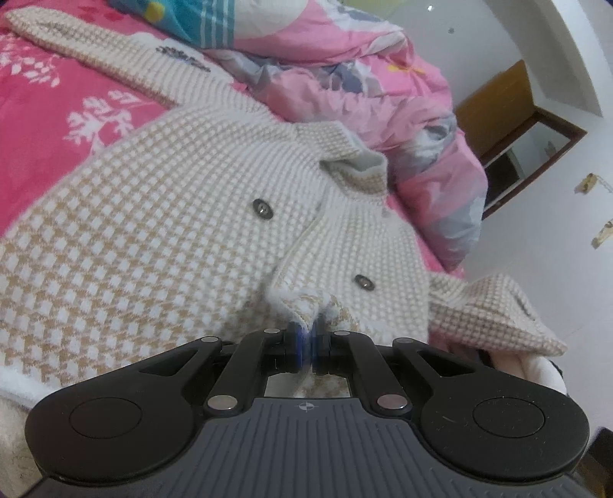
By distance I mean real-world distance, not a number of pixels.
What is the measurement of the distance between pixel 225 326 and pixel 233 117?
294mm

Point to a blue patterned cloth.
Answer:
(184,19)

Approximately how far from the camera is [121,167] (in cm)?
18.0

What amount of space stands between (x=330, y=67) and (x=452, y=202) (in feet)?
1.613

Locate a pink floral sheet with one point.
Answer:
(41, 111)

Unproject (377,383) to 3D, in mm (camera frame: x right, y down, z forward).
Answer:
(18, 34, 69)

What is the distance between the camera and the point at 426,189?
2.412ft

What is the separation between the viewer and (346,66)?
635 millimetres

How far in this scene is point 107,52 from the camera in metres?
0.243

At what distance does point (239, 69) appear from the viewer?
1.645 feet

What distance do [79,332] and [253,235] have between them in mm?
176

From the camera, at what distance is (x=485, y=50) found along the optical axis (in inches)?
66.42

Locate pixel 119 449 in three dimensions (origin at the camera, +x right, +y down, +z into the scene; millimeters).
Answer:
(-38, 40, 38)

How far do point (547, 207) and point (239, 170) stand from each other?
2128mm

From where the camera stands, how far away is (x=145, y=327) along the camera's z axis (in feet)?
0.469

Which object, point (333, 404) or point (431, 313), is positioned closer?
point (333, 404)

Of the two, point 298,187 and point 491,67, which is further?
point 491,67

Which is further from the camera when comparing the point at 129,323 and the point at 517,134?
the point at 517,134

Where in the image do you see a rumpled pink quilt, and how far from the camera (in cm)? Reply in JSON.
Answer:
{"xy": [383, 100], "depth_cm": 69.5}

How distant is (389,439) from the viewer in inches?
1.91
